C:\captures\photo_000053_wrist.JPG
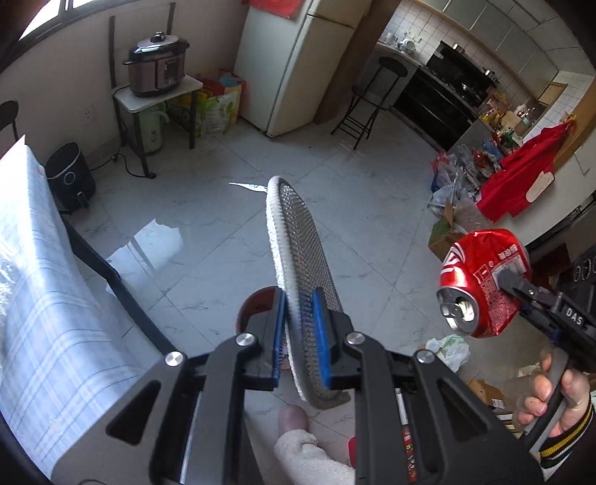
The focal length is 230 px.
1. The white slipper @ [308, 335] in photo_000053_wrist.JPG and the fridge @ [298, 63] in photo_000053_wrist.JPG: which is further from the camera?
The fridge
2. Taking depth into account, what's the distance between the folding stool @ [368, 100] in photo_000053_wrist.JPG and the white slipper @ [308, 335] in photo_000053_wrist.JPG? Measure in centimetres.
163.9 cm
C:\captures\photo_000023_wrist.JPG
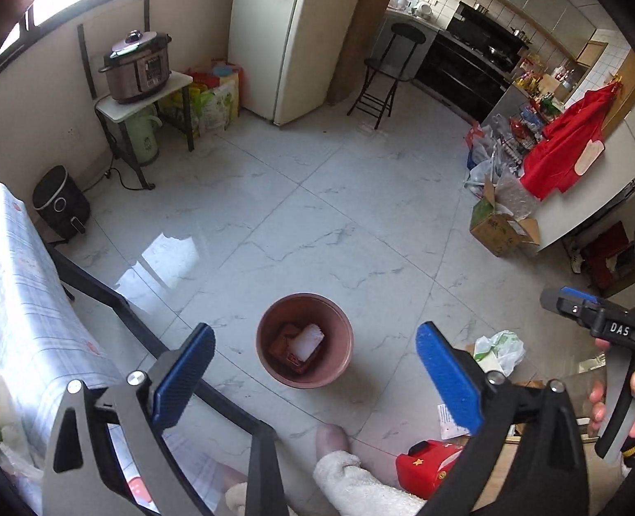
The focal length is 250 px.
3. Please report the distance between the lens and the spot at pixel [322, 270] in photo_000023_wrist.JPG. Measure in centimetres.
101.5 cm
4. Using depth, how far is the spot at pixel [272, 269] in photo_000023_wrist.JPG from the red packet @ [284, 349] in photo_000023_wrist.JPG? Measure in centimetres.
31.6 cm
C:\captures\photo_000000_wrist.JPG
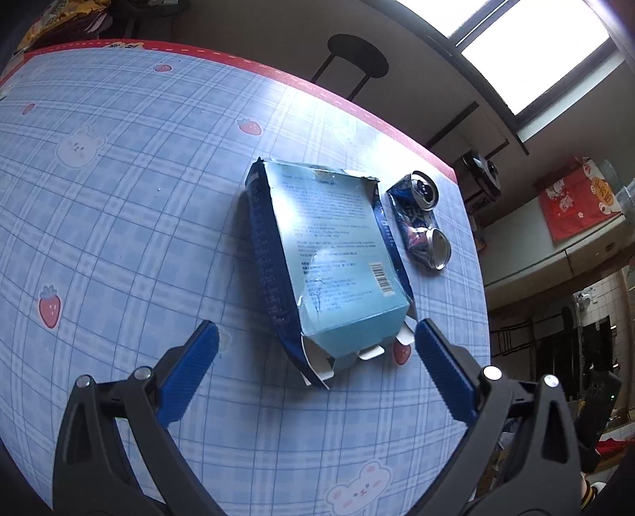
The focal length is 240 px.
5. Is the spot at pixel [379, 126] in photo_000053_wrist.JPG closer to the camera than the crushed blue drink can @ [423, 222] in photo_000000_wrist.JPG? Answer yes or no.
No
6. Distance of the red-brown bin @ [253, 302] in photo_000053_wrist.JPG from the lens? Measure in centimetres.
67.4 cm
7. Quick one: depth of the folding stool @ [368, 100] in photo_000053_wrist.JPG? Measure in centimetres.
131.6 cm
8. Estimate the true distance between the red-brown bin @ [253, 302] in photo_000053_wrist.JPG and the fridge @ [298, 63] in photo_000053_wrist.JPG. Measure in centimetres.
116.1 cm
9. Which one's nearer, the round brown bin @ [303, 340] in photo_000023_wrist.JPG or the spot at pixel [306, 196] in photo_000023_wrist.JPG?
The round brown bin @ [303, 340] in photo_000023_wrist.JPG
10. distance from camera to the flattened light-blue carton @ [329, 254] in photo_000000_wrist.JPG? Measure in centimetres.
17.9 cm
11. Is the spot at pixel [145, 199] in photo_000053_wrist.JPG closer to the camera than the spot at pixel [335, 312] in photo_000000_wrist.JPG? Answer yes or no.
No
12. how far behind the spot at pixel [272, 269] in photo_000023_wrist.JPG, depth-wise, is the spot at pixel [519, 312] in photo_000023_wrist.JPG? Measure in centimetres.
22.6 cm
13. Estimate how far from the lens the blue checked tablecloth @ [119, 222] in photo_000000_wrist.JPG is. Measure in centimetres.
13.5 cm
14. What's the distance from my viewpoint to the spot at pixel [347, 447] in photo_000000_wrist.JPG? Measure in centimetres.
14.7 cm
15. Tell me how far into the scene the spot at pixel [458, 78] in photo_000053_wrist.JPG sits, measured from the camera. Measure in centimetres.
182.0 cm
